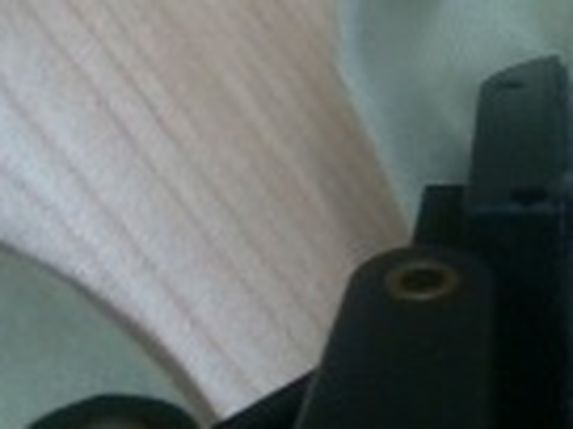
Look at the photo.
Prompt: I'd like the distance from the camera to pixel <528, 321>. [cm] Tell me briefly.
Response: Looks like 7cm.

Prompt: what is distance of pixel <423, 157> to the camera
[cm] Tell me briefly.
Response: Estimated at 9cm.

Prompt: Taking depth into account, what's the distance between pixel <233, 191> and pixel <423, 157>, in cm? Answer in a sentence.
Response: My estimate is 3cm.

Prompt: what is distance of pixel <44, 174> to the camera
[cm] Answer in a sentence.
Response: The camera is 12cm from pixel <44, 174>.

Prompt: Quick one: depth of pixel <398, 229>, in cm? Tell me briefly.
Response: Approximately 11cm.

Prompt: Tell me the distance from the viewpoint to pixel <318, 267>. [cm] Answer in a sentence.
Response: I'd estimate 11cm.

